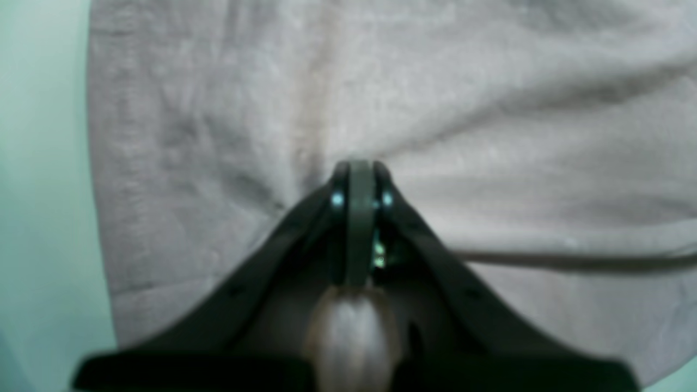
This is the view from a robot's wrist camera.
distance from camera to the spot at x=538, y=191?
1. 8.2 cm 2. 23.4 cm 3. 13.8 cm
Answer: 3. 13.8 cm
Need depth of the spot at x=92, y=139 from the camera.
1. 12.7 cm 2. 27.3 cm 3. 5.9 cm
Answer: 1. 12.7 cm
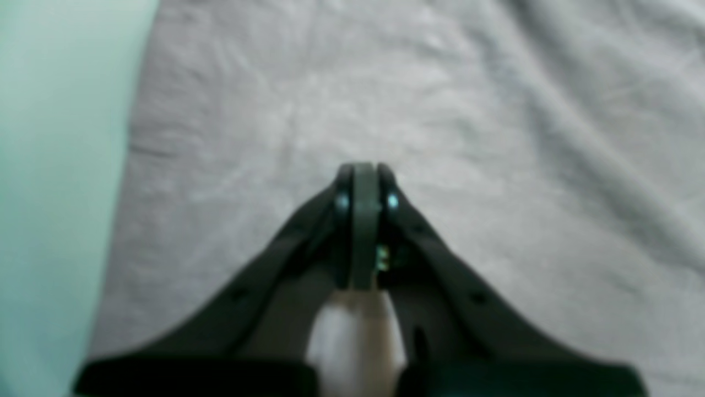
distance from camera to the spot at x=100, y=326?
1. 12.0 cm 2. 3.3 cm 3. 1.8 cm 4. 6.3 cm
Answer: 1. 12.0 cm
Need depth of the spot at x=293, y=32 from the camera.
1. 21.2 cm 2. 13.3 cm
Answer: 2. 13.3 cm
